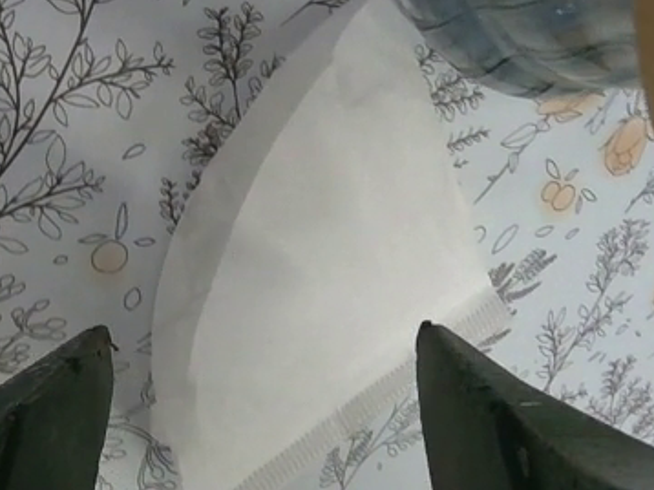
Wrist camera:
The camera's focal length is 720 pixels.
Estimate the true distance between the spot at (158, 459) and the spot at (468, 242).
Options: 8cm | 11cm | 16cm
11cm

Is the spot at (322, 125) located more distant from the camera compared to the spot at (506, 220)?
Options: No | Yes
No

Distance to the spot at (569, 302) exceeds distance to the spot at (158, 459) by how much?
Options: 3cm | 5cm
5cm

Depth check: which is nearer the camera, the spot at (629, 458) or the spot at (468, 242)?
Options: the spot at (629, 458) | the spot at (468, 242)
the spot at (629, 458)

How much distance separates the camera from the spot at (528, 456)?
Options: 4cm | 13cm | 9cm | 6cm
9cm

Please determine how far apart the spot at (629, 458) and the spot at (569, 302) are.
Options: 6cm | 11cm | 18cm | 4cm
18cm

